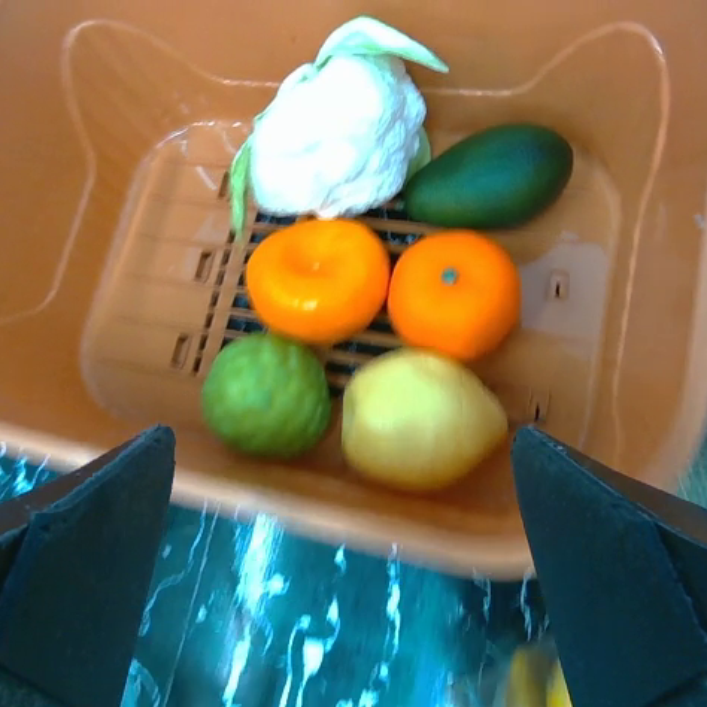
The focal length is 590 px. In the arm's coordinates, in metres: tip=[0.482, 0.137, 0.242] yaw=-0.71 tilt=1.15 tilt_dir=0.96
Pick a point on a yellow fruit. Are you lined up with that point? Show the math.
Yellow fruit: pixel (424, 421)
Spot straight below the gripper: (416, 482)
Gap right in the image ≈ 0.007 m
Gap up in the image ≈ 0.029 m
Image right, in the arm's axes = (cos(yaw), sin(yaw)) = (cos(-0.71), sin(-0.71)) = (0.758, -0.652)
Image up, in the arm's axes = (-sin(yaw), cos(yaw)) = (0.652, 0.758)
Move = gap right · image right + gap up · image up = 0.007 · (0.758, -0.652) + 0.029 · (0.652, 0.758) = (0.024, 0.017) m
New position = tip + move = (0.482, 0.137) + (0.024, 0.017) = (0.506, 0.154) m
Length of the move = √(0.024² + 0.017²) = 0.029 m
Lined up (within 0.02 m)? 0.029 ≥ 0.02, so no
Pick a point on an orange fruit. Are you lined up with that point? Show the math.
Orange fruit: pixel (454, 305)
Spot straight below the gripper: (416, 482)
Gap right in the image ≈ 0.025 m
Gap up in the image ≈ 0.091 m
Image right, in the arm's axes = (cos(yaw), sin(yaw)) = (cos(-0.71), sin(-0.71)) = (0.758, -0.652)
Image up, in the arm's axes = (-sin(yaw), cos(yaw)) = (0.652, 0.758)
Move = gap right · image right + gap up · image up = 0.025 · (0.758, -0.652) + 0.091 · (0.652, 0.758) = (0.078, 0.053) m
New position = tip + move = (0.482, 0.137) + (0.078, 0.053) = (0.560, 0.190) m
Length of the move = √(0.078² + 0.053²) = 0.094 m
Lined up (within 0.02 m)? 0.094 ≥ 0.02, so no
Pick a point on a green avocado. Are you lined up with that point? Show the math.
Green avocado: pixel (507, 172)
Spot straight below the gripper: (416, 482)
Gap right in the image ≈ 0.058 m
Gap up in the image ≈ 0.169 m
Image right, in the arm's axes = (cos(yaw), sin(yaw)) = (cos(-0.71), sin(-0.71)) = (0.758, -0.652)
Image up, in the arm's axes = (-sin(yaw), cos(yaw)) = (0.652, 0.758)
Move = gap right · image right + gap up · image up = 0.058 · (0.758, -0.652) + 0.169 · (0.652, 0.758) = (0.154, 0.090) m
New position = tip + move = (0.482, 0.137) + (0.154, 0.090) = (0.636, 0.227) m
Length of the move = √(0.154² + 0.090²) = 0.178 m
Lined up (within 0.02 m)? 0.178 ≥ 0.02, so no
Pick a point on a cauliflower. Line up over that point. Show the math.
Cauliflower: pixel (331, 149)
Spot straight below the gripper: (416, 482)
Gap right in the image ≈ -0.032 m
Gap up in the image ≈ 0.171 m
Image right, in the arm's axes = (cos(yaw), sin(yaw)) = (cos(-0.71), sin(-0.71)) = (0.758, -0.652)
Image up, in the arm's axes = (-sin(yaw), cos(yaw)) = (0.652, 0.758)
Move = gap right · image right + gap up · image up = -0.032 · (0.758, -0.652) + 0.171 · (0.652, 0.758) = (0.087, 0.150) m
New position = tip + move = (0.482, 0.137) + (0.087, 0.150) = (0.569, 0.287) m
Length of the move = √(0.087² + 0.150²) = 0.173 m
Lined up already (within 0.02 m)? 0.173 ≥ 0.02, so no
